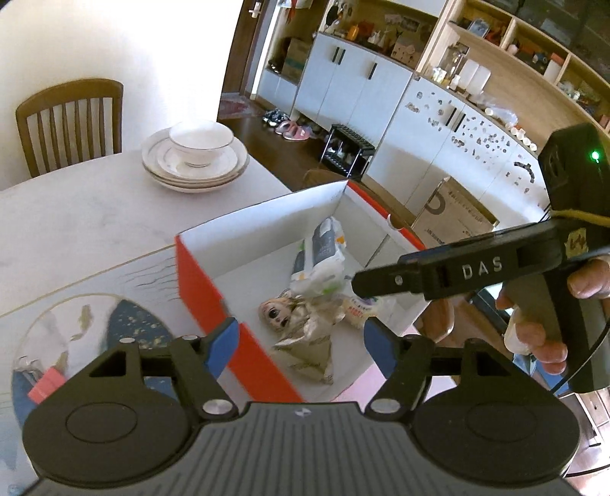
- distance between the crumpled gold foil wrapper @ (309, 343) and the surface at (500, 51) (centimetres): 220
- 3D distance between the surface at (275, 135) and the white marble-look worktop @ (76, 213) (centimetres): 225
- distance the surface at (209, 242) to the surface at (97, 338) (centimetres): 18
